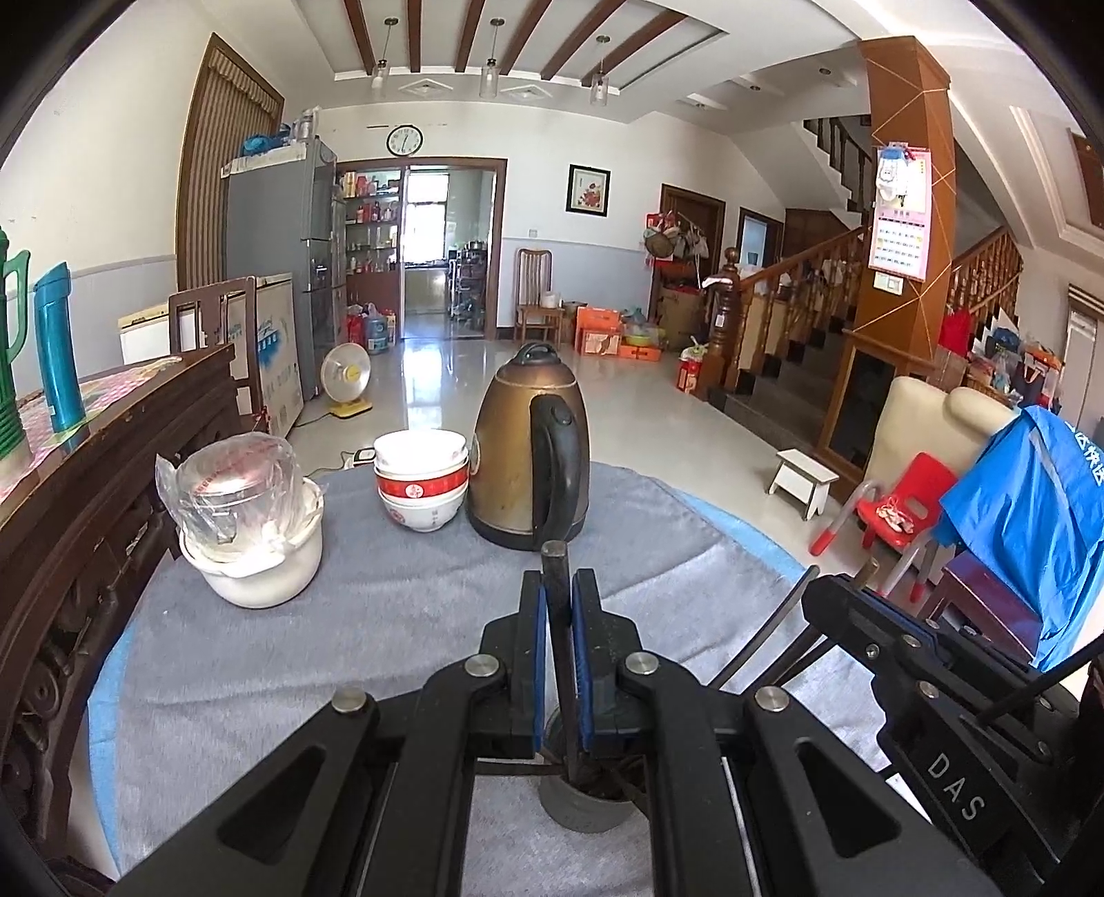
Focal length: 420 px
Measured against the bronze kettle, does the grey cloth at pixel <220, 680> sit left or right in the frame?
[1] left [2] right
[1] left
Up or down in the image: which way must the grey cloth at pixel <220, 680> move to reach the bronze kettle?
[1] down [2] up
[2] up
